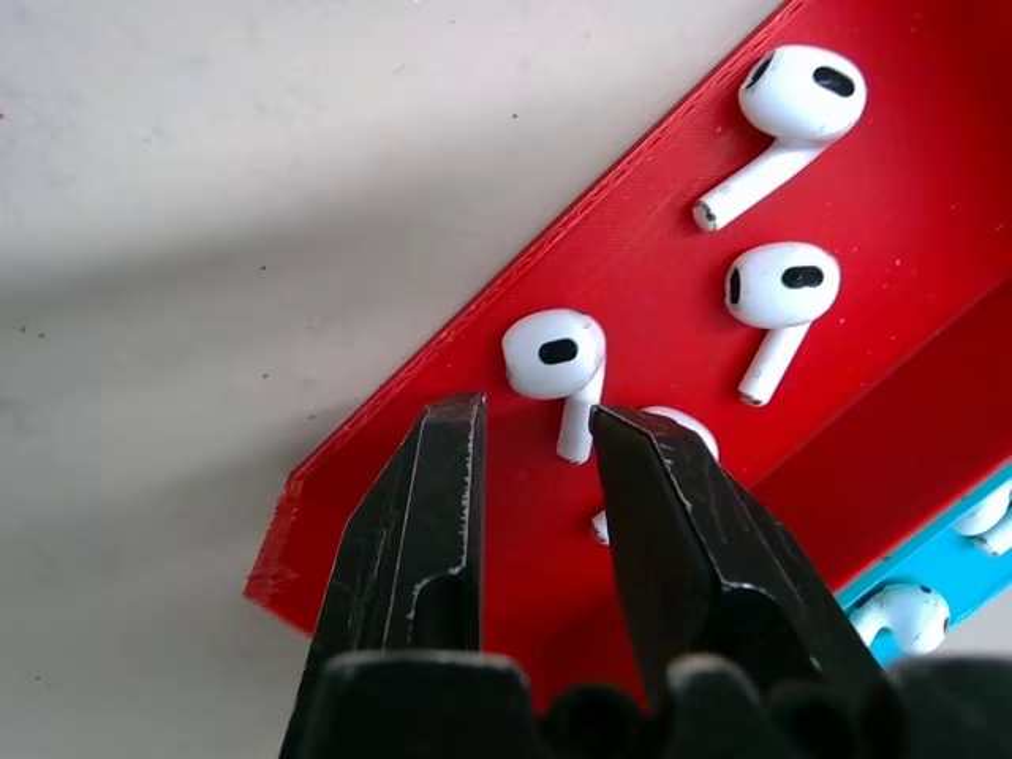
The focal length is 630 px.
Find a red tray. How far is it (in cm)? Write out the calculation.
Pixel: (887, 419)
Edge pixels: (556, 221), (875, 559)
Span in pixels = sqrt((875 - 556)^2 + (559 - 221)^2) = 465 px
Physical span ≈ 8.0 cm
Depth = focal length * physical span / span in pixels = 630 * 8.0 / 465 = 10.8 cm
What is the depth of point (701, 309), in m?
0.11
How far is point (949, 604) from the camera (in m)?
0.14
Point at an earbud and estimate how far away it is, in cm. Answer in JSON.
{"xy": [781, 283], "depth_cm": 10.3}
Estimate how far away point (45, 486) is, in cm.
10.9
